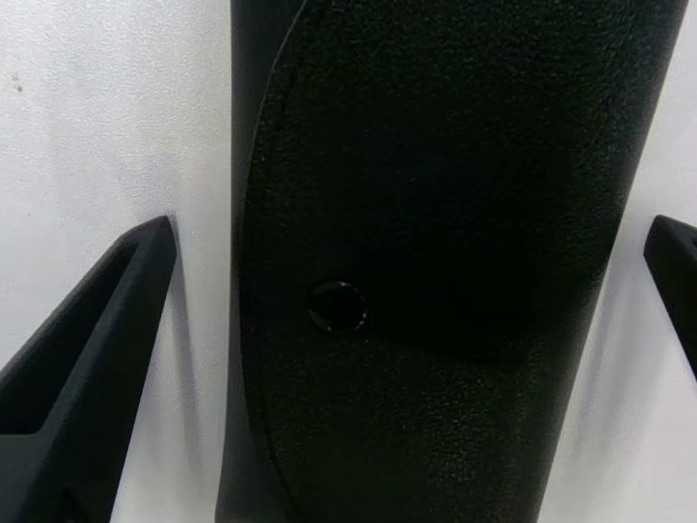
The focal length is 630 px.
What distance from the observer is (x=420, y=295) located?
10.2cm

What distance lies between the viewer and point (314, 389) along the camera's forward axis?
0.112m

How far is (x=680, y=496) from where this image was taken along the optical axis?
7.05 inches

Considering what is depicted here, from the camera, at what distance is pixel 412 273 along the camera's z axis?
0.330 ft

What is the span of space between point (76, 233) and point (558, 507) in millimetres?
146

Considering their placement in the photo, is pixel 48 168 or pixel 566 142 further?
pixel 48 168

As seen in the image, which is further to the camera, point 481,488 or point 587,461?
point 587,461

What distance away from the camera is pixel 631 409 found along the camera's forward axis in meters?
0.163

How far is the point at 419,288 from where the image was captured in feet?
0.333

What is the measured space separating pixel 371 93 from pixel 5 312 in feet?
0.310

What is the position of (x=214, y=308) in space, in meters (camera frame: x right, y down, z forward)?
(-0.029, 0.010, 0.138)

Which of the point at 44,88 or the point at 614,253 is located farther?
the point at 614,253

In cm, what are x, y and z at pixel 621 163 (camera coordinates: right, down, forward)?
(4.3, -1.5, 9.7)

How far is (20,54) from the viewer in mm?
113

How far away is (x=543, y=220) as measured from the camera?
0.317 ft

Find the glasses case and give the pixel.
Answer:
(422, 246)

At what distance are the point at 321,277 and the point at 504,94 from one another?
40mm

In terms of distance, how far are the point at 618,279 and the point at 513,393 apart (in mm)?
53
